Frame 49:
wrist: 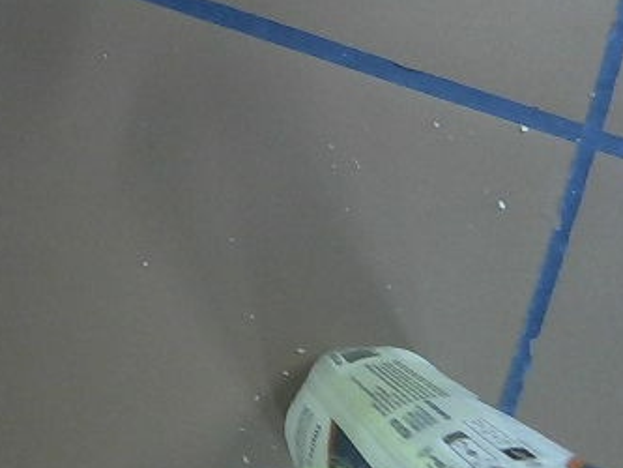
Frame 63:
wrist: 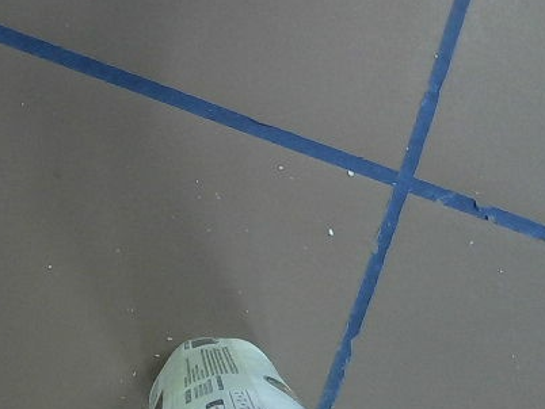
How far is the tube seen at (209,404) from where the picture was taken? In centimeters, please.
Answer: Around 22.8 centimeters
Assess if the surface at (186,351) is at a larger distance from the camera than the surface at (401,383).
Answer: No
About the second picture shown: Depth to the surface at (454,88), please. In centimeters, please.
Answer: Around 40.4 centimeters
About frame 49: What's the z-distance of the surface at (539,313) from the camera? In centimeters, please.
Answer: Around 42.9 centimeters
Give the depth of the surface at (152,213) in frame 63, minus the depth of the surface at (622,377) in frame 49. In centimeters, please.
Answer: -6.5 centimeters
